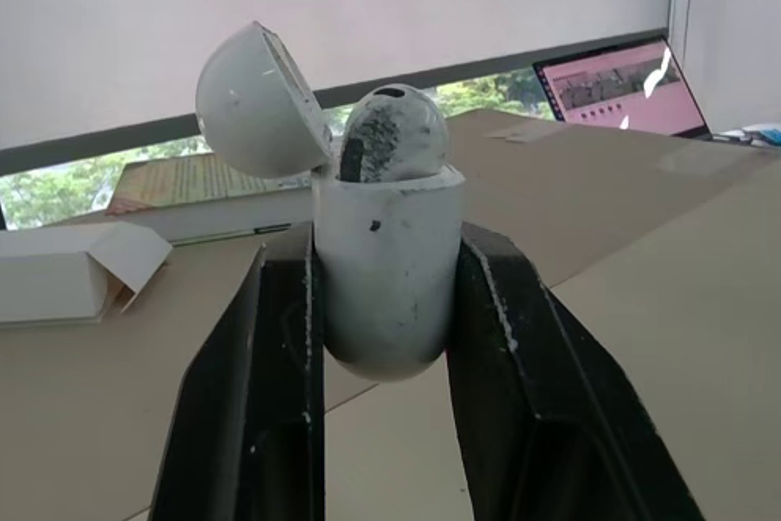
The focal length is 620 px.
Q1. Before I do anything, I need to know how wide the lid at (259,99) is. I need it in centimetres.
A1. 1.6 centimetres or so.

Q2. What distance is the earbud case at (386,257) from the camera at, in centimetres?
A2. Roughly 7.7 centimetres from the viewpoint.

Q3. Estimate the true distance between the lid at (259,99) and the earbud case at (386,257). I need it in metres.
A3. Approximately 0.026 metres.

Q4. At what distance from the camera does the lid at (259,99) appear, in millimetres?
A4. It's roughly 79 millimetres from the lens.

